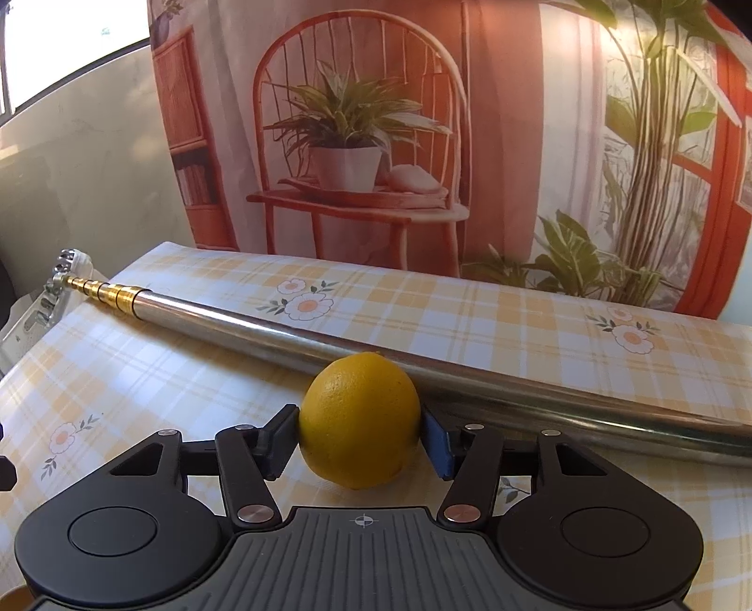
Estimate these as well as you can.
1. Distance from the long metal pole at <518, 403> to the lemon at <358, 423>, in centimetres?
9.0 centimetres
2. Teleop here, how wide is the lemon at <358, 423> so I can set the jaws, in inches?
1.7 inches
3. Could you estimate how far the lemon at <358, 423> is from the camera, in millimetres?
117 millimetres
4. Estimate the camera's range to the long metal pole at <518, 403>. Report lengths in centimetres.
15.9 centimetres
